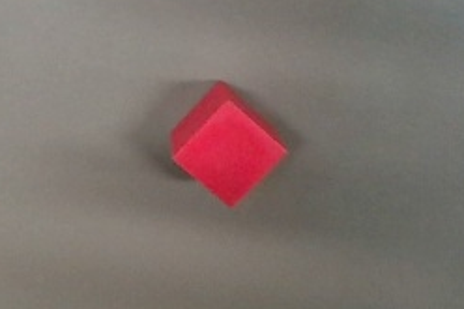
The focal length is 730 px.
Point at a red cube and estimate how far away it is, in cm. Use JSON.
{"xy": [227, 145], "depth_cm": 28.9}
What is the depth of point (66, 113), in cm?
34.2
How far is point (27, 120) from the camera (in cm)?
34.4
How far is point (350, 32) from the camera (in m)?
0.326
